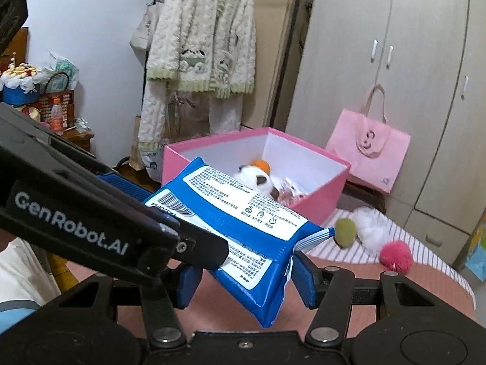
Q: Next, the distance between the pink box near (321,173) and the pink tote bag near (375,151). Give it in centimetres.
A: 56.2
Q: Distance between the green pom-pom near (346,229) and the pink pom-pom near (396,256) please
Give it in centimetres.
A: 10.1
